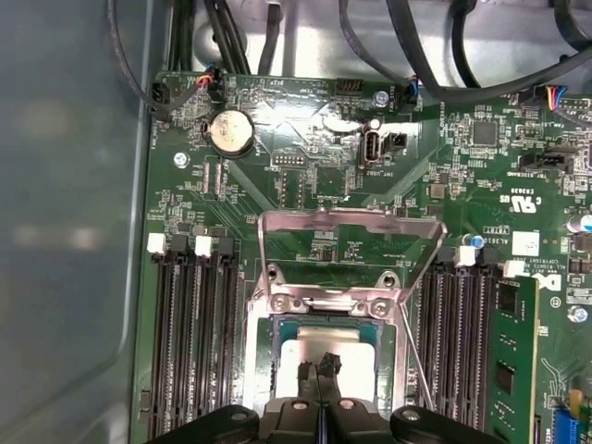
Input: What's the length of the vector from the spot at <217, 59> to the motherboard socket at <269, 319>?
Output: distance from the spot at <217, 59> to the motherboard socket at <269, 319> is roughly 0.138 m
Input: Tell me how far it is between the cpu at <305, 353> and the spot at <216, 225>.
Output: A string stretched from the cpu at <305, 353> to the spot at <216, 225> would measure 0.073 m.
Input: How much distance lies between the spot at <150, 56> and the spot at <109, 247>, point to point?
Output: The spot at <150, 56> and the spot at <109, 247> are 0.094 m apart.
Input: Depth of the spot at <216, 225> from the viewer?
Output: Looking through the camera, the spot at <216, 225> is about 0.177 m away.
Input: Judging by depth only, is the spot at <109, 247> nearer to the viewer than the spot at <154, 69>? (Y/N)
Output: Y
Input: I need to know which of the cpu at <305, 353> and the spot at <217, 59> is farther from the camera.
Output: Between the cpu at <305, 353> and the spot at <217, 59>, the more distant from the lens is the spot at <217, 59>.
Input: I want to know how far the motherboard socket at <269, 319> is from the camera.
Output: The photo places the motherboard socket at <269, 319> at a depth of 0.173 m.
